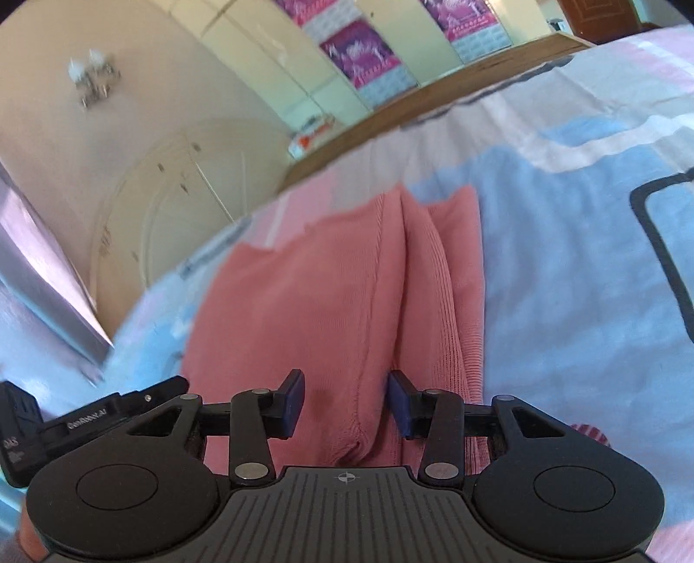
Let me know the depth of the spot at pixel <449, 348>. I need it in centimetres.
13.6 centimetres.
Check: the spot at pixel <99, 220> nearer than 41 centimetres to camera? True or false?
false
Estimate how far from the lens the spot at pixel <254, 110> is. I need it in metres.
Maybe 1.915 metres.
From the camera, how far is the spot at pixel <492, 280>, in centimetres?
16.8 centimetres or so.
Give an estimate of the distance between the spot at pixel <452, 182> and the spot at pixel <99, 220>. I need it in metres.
About 1.357 metres.
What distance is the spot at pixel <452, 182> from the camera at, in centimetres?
23.4 centimetres or so.
